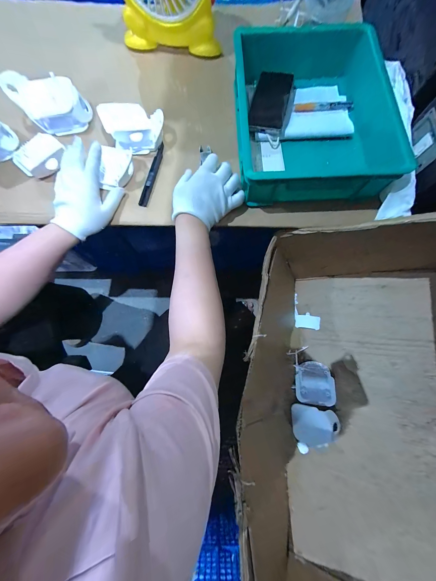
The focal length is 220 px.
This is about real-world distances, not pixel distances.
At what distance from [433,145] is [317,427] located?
0.59 metres

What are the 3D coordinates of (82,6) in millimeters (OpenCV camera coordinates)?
(-330, -693, 527)

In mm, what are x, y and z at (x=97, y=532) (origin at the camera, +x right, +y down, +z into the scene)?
(-62, 125, 112)

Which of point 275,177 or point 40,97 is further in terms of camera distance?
point 40,97

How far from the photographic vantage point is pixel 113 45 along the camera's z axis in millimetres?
502

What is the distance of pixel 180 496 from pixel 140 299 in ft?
2.65

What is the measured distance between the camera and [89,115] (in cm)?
44.9

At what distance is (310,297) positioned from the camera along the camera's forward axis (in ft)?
2.04

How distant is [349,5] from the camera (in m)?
0.42

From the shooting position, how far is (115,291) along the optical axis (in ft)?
3.02

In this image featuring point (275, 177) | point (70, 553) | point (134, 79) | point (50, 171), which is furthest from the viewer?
point (134, 79)

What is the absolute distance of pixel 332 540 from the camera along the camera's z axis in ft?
1.52

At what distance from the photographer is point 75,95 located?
41.9 cm

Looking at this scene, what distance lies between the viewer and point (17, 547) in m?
0.10

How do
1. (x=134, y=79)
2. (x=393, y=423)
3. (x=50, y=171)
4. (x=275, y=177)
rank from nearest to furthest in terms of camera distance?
1. (x=275, y=177)
2. (x=50, y=171)
3. (x=393, y=423)
4. (x=134, y=79)

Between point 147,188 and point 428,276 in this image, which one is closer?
point 147,188

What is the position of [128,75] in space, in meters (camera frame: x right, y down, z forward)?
(-0.223, -0.534, 0.536)

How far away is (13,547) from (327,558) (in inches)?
25.71

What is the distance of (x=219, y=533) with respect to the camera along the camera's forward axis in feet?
1.98

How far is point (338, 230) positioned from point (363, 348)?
0.33 metres

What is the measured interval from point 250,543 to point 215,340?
1.062 ft

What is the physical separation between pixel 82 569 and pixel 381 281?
64.7 cm

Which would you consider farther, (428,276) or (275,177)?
(428,276)
